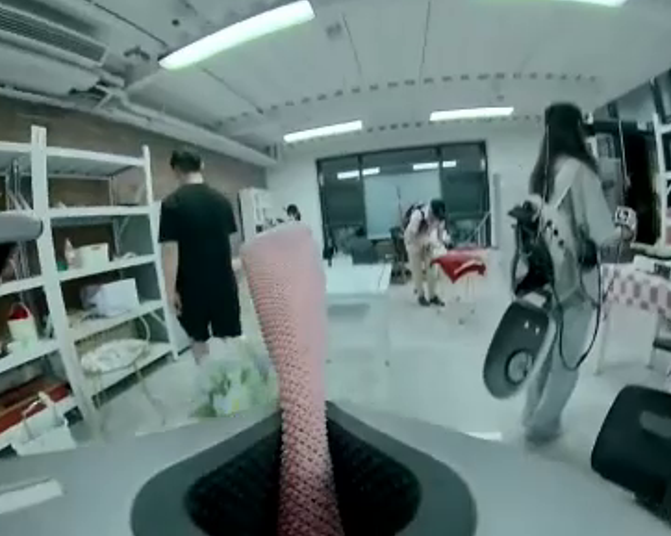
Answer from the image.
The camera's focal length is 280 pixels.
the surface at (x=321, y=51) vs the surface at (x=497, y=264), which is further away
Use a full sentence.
From the camera's viewpoint, the farther of the surface at (x=321, y=51) and the surface at (x=497, y=264) is the surface at (x=497, y=264).
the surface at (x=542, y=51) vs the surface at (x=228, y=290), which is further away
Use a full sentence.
From the camera's viewpoint, the farther of the surface at (x=542, y=51) and the surface at (x=228, y=290) is the surface at (x=542, y=51).
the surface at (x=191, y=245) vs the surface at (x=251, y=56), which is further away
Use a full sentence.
From the camera's viewpoint, the farther of the surface at (x=191, y=245) and the surface at (x=251, y=56) is the surface at (x=251, y=56).
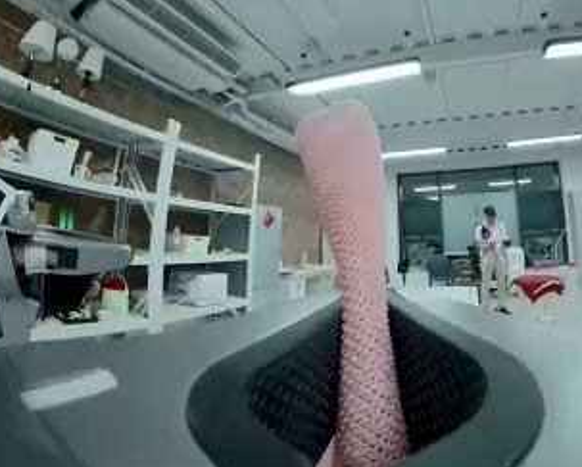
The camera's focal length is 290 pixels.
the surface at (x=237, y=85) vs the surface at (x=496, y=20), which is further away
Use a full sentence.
From the camera's viewpoint, the farther of the surface at (x=237, y=85) and the surface at (x=496, y=20) is the surface at (x=237, y=85).
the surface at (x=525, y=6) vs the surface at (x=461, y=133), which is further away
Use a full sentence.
From the camera's viewpoint, the farther of the surface at (x=525, y=6) and the surface at (x=461, y=133) is the surface at (x=461, y=133).
